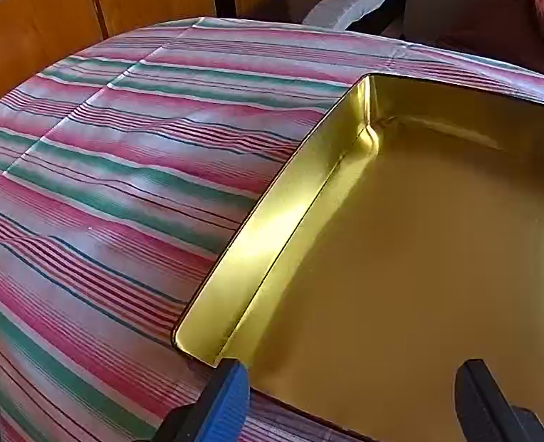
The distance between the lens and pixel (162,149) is 0.40 m.
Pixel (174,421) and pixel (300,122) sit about 0.34 m from each other.
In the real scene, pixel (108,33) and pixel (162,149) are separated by 0.59 m, point to point.
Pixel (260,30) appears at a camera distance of 0.57 m.
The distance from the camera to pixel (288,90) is 0.44 m.
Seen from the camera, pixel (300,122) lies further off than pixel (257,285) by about 0.13 m.
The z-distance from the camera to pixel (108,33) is 0.82 m.
